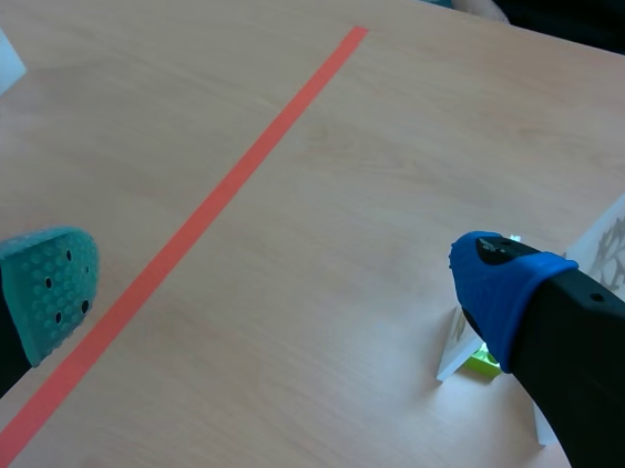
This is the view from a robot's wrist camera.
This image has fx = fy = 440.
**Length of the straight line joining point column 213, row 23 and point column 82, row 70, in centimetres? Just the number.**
16.6

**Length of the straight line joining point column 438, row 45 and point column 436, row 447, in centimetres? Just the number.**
44.7

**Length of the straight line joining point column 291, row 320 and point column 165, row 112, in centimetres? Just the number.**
26.8

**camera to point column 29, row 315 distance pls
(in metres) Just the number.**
0.088

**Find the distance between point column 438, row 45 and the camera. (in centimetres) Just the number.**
52.3

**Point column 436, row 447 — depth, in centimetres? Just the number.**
28.1

